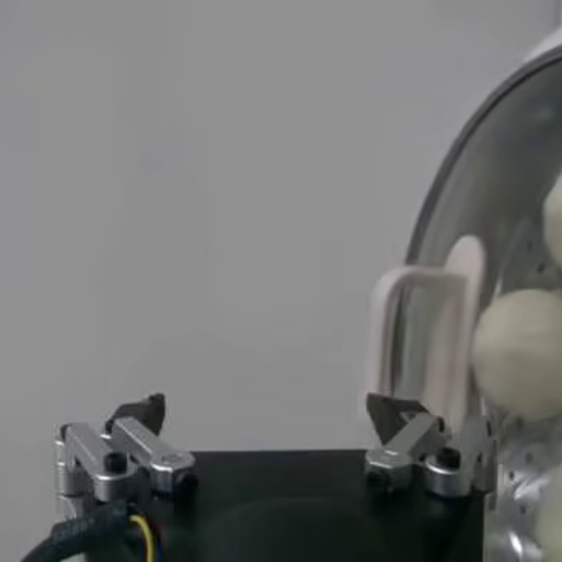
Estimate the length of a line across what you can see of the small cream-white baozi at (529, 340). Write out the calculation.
Physical span ≈ 7.7 cm
Edges: (529, 290), (529, 419)
Span in the image = 419 - 290 = 129 px
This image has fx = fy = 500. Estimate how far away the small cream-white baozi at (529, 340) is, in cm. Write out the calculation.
Depth = focal length * physical span / span in the image = 500 * 7.7 / 129 = 29.8 cm
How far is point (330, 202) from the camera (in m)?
0.572
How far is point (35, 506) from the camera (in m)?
0.554
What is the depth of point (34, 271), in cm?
55.3
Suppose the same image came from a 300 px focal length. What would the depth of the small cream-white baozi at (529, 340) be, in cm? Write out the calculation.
Depth = focal length * physical span / span in the image = 300 * 7.7 / 129 = 17.9 cm
